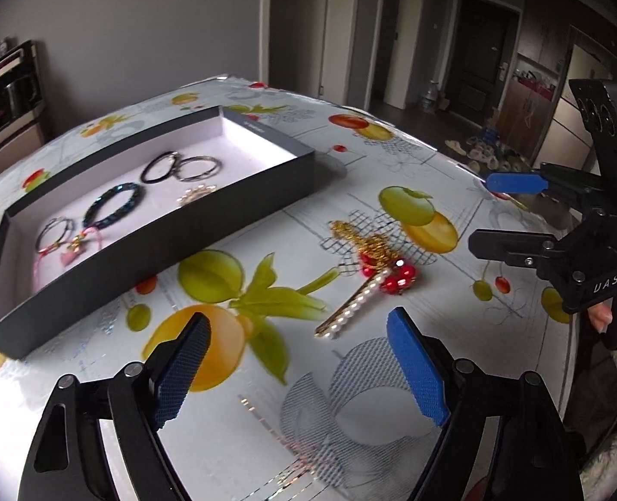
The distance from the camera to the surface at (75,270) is 4.2 in.
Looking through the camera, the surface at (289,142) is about 8.2 in away.
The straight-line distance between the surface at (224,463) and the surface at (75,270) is 5.1 in.
